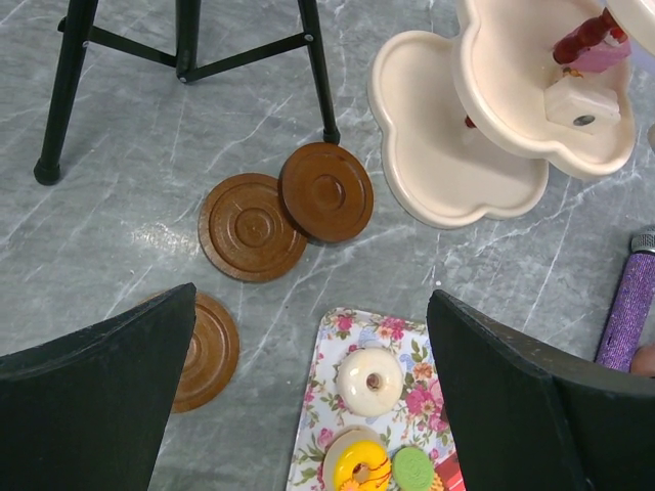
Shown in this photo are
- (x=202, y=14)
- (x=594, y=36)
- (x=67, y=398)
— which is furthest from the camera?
(x=202, y=14)

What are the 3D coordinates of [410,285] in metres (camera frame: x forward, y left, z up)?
(0.465, -0.098, -0.044)

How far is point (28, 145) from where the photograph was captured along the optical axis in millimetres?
350

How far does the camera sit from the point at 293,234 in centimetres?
41.2

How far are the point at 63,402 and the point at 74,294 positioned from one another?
32.2cm

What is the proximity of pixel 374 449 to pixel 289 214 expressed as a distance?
24.7 cm

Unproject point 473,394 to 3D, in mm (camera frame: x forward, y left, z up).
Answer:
(103, -38, -38)

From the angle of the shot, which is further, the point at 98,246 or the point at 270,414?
the point at 270,414

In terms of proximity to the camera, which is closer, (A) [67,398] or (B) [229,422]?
(A) [67,398]

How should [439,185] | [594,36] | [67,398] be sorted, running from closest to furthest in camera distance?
1. [67,398]
2. [594,36]
3. [439,185]

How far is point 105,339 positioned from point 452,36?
0.584 meters

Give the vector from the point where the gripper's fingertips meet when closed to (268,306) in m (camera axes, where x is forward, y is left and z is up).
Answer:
(0.256, 0.052, -0.041)

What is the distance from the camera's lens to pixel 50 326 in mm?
339

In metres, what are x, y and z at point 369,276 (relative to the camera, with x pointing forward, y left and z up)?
(0.448, -0.049, -0.032)

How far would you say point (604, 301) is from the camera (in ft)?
1.877

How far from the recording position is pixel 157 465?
0.353 metres

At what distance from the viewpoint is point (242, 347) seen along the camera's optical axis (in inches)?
15.40

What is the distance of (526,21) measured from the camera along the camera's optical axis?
391 millimetres

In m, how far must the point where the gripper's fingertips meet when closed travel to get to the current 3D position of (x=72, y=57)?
0.226

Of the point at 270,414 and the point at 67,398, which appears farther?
the point at 270,414

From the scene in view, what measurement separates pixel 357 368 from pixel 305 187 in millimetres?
190

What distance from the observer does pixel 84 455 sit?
3.23 inches

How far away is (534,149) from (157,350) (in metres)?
0.350

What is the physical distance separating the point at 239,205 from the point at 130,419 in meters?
0.311

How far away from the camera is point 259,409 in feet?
1.277

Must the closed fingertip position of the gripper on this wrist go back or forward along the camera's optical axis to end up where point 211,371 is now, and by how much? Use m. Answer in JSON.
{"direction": "forward", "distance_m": 0.221}

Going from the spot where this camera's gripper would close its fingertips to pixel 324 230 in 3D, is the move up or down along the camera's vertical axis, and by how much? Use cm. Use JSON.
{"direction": "up", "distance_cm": 3.6}
